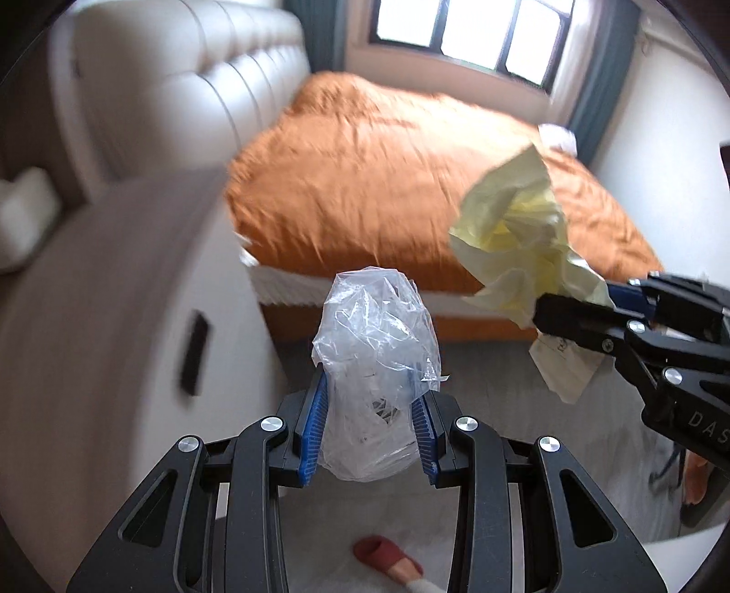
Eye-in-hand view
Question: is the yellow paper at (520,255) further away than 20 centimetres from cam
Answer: no

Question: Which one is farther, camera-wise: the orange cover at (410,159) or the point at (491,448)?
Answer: the orange cover at (410,159)

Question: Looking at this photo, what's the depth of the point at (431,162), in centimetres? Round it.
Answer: approximately 84 centimetres

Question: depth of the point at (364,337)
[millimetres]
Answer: approximately 102 millimetres

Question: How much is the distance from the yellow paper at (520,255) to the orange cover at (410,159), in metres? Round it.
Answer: approximately 0.86 metres

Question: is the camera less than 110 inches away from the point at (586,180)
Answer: yes

